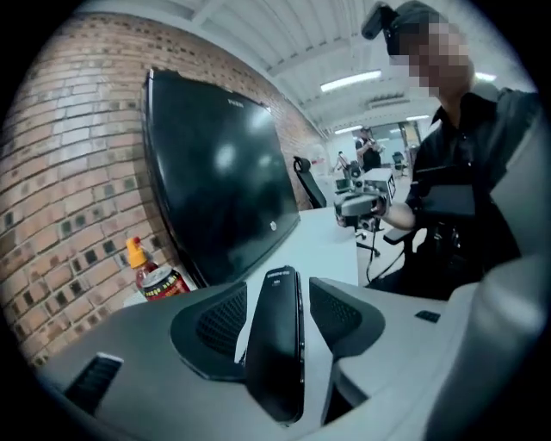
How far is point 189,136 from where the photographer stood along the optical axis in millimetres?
175

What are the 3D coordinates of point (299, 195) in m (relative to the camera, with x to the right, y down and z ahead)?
(0.322, -0.345, 1.913)

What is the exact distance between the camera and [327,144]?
413.1 cm

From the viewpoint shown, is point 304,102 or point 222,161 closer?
point 222,161

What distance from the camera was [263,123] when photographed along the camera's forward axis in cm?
36.0

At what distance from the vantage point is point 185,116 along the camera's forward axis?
16.4 centimetres

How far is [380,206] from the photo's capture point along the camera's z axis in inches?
9.75

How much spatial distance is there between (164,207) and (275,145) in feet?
1.263

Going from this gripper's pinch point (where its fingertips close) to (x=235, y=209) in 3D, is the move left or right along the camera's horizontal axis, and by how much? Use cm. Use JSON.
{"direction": "left", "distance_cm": 9.2}

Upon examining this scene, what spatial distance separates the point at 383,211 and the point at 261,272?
12.55 inches

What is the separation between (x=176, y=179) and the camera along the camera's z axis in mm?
160

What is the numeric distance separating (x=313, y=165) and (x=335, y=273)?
1754 mm

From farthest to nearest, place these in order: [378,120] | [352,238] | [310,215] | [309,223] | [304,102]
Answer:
[378,120], [304,102], [310,215], [309,223], [352,238]

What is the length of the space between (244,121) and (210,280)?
0.369 m

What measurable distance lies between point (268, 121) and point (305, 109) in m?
3.785

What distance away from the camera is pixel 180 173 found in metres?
0.166

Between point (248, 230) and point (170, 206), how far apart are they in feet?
0.514

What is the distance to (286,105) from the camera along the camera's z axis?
1.813 m

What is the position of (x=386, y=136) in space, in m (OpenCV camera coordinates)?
(3.872, -2.949, 3.360)

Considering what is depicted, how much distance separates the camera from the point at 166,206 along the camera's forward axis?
155 millimetres

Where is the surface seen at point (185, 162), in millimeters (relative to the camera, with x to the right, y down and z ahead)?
(-146, -90, 171)

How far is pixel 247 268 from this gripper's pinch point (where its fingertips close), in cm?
17.6

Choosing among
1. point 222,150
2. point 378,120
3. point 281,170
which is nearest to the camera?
point 222,150

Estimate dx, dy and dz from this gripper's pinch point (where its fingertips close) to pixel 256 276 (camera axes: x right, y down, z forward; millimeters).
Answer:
(-57, 78, 171)

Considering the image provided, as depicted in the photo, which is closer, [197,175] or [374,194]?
[197,175]

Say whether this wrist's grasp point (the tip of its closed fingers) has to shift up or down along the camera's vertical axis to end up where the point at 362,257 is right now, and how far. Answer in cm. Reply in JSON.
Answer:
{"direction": "down", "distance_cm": 40.6}
